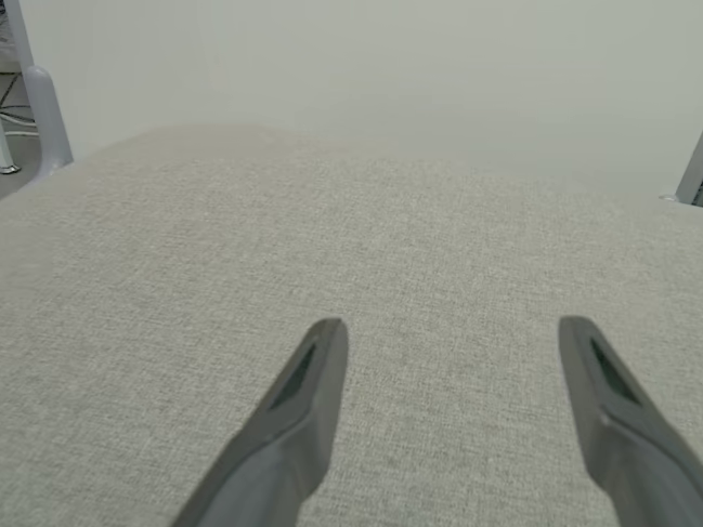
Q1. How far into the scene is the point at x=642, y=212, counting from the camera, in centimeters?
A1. 36.2 centimeters

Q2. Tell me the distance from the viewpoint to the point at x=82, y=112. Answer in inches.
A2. 36.1 inches

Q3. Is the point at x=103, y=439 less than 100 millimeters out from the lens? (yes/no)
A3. No

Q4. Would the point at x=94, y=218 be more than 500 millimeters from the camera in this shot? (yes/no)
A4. No

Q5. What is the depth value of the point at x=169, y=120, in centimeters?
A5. 87.6 centimeters

